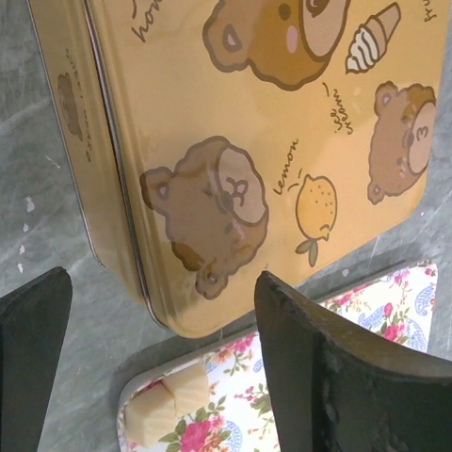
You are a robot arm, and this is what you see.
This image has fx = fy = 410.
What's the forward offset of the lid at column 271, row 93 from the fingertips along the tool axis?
2.3 in
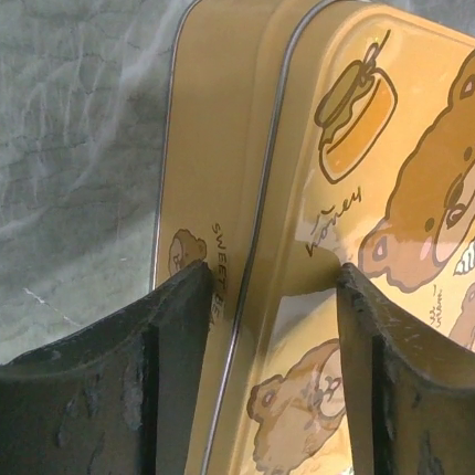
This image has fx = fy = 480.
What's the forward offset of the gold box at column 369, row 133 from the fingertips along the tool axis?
0.6 in
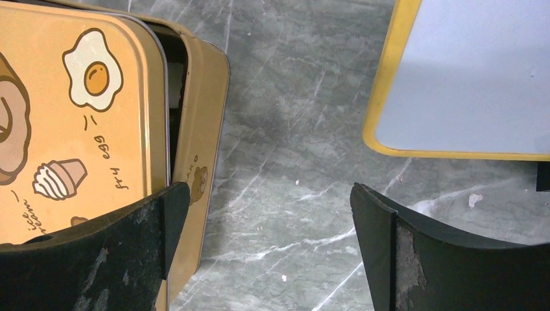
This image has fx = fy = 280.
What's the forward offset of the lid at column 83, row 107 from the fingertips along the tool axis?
0.6 in
